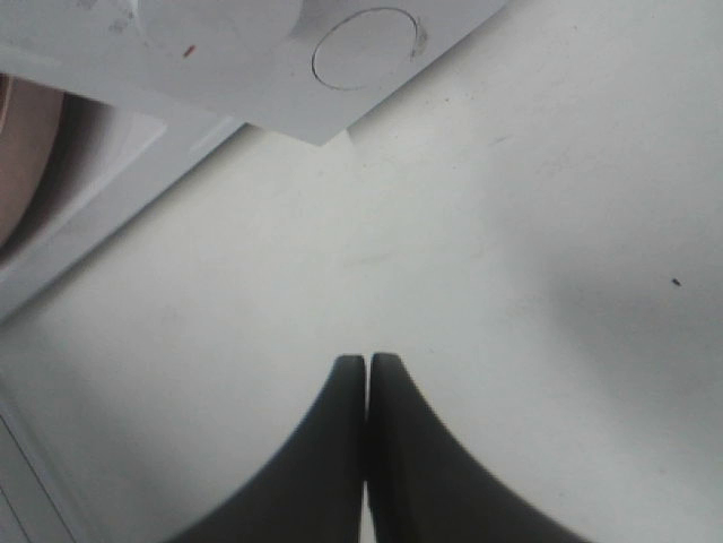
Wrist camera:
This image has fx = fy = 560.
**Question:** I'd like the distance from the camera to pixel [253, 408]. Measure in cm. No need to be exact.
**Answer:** 25 cm

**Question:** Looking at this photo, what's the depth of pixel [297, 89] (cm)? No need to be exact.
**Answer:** 19 cm

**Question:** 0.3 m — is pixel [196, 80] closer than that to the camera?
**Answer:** yes

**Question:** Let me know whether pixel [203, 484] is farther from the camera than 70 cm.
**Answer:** no

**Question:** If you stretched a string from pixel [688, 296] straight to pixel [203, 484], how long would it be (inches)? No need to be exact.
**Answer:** 9 in

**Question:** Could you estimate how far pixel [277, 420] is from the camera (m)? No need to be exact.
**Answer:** 0.24 m

